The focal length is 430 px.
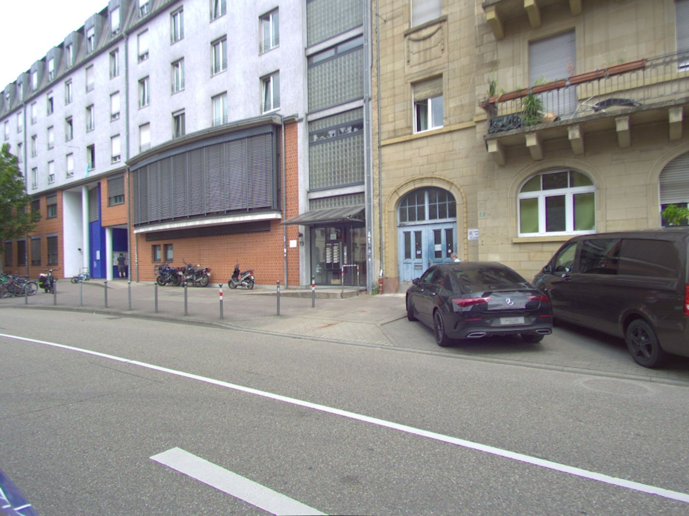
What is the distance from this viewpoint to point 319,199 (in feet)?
59.7

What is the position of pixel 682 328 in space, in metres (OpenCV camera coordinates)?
(4.18, 0.85, 5.49)

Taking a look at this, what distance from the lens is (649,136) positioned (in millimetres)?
10898

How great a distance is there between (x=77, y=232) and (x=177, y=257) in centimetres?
1612

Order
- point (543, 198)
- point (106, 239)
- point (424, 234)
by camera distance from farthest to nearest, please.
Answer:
point (106, 239) → point (424, 234) → point (543, 198)

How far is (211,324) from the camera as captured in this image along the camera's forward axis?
10.7m

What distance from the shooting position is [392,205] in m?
15.6

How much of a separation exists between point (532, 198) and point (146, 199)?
2021 centimetres

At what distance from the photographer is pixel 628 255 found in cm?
653

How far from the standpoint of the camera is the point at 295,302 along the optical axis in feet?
44.2

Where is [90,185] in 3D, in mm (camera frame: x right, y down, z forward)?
(-19121, -5287, 31653)

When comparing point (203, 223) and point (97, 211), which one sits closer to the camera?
point (203, 223)

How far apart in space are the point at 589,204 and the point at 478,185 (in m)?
3.00

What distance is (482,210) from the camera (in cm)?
1331

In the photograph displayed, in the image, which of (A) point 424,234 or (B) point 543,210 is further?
(A) point 424,234

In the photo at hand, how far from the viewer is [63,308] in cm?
1518

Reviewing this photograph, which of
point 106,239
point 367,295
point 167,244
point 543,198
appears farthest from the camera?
point 106,239

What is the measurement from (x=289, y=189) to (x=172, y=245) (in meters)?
9.19

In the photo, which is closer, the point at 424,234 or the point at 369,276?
the point at 369,276

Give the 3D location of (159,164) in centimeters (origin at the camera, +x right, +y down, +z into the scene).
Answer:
(-998, -494, 2282)

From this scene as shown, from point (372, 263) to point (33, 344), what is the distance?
10.7m

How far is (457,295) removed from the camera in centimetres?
702

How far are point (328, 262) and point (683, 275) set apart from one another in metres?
13.0
